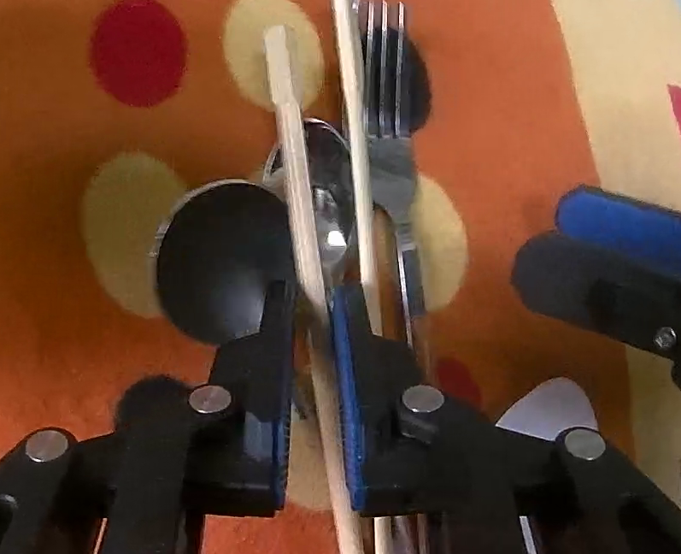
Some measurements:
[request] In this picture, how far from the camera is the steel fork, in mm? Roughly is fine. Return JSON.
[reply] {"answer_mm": 155}
